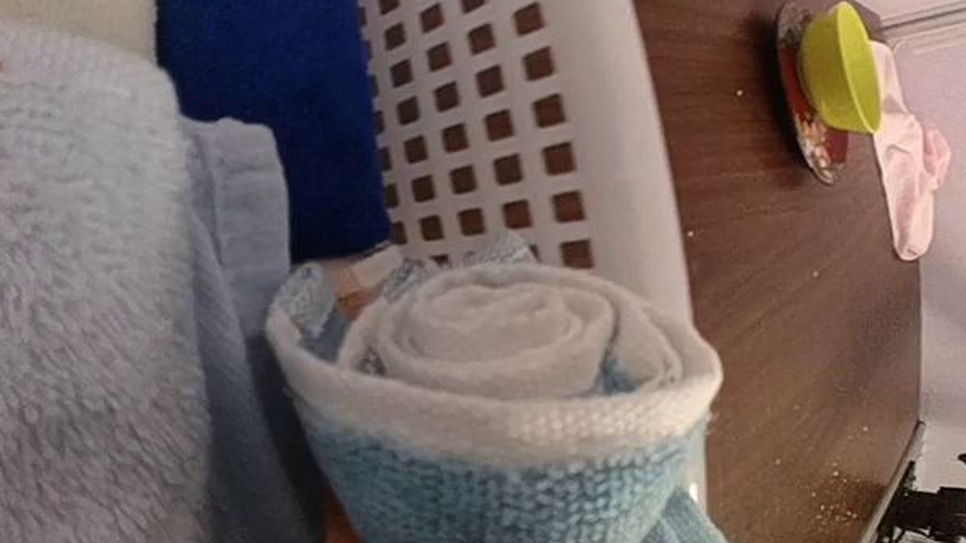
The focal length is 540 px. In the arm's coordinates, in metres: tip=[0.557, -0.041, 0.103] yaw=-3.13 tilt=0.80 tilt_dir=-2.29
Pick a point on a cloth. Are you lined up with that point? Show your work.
Cloth: pixel (260, 42)
Where the gripper would land if lowered straight down: (342, 408)
Gap right in the image ~ -0.044 m
Gap up in the image ~ 0.091 m
Image right, in the arm's axes = (cos(yaw), sin(yaw)) = (cos(-3.13), sin(-3.13)) = (-1.000, -0.012)
Image up, in the arm's axes = (-sin(yaw), cos(yaw)) = (0.012, -1.000)
Move = gap right * image right + gap up * image up = -0.044 * (-1.000, -0.012) + 0.091 * (0.012, -1.000) = (0.045, -0.090) m
Target = tip + move = (0.557, -0.041) + (0.045, -0.090) = (0.602, -0.131) m
Distance to move = sqrt(0.045**2 + (-0.090)**2) = 0.101 m
Lined up (within 0.02 m)? 0.101 >= 0.02, so no
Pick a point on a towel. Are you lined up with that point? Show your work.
Towel: pixel (504, 417)
Where the gripper would land if lowered straight down: (342, 408)
Gap right in the image ~ -0.027 m (measured in the arm's xy plane; from this camera angle, the point appears right of the landing spot)
Gap up in the image ~ 0.027 m
Image right, in the arm's axes = (cos(yaw), sin(yaw)) = (cos(-3.13), sin(-3.13)) = (-1.000, -0.012)
Image up, in the arm's axes = (-sin(yaw), cos(yaw)) = (0.012, -1.000)
Move = gap right * image right + gap up * image up = -0.027 * (-1.000, -0.012) + 0.027 * (0.012, -1.000) = (0.027, -0.027) m
Target = tip + move = (0.557, -0.041) + (0.027, -0.027) = (0.584, -0.068) m
Distance to move = sqrt(0.027**2 + (-0.027)**2) = 0.038 m
Lined up (within 0.02 m)? 0.038 >= 0.02, so no
